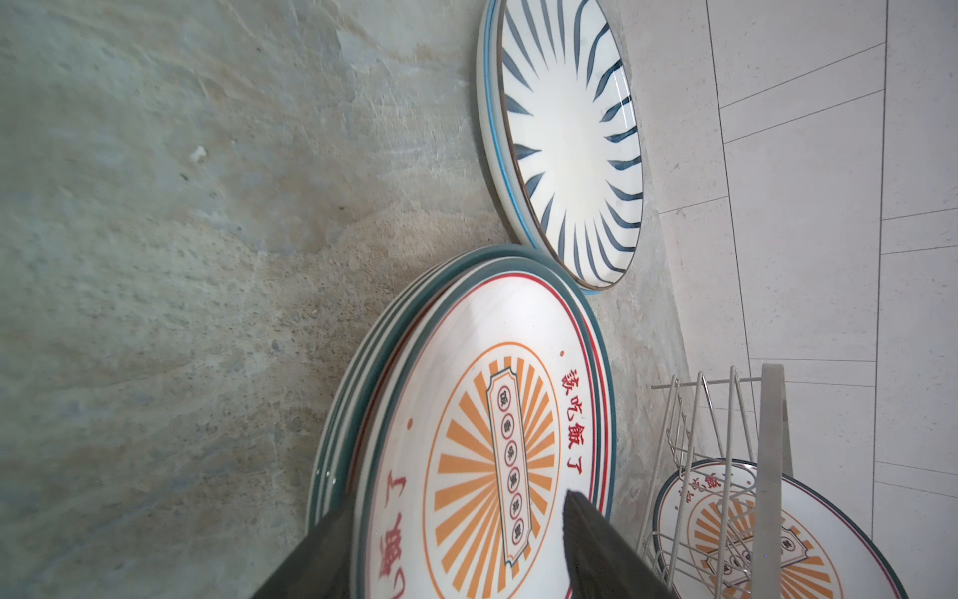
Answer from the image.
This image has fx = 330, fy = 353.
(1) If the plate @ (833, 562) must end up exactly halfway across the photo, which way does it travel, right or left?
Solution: left
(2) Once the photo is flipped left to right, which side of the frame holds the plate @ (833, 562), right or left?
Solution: left
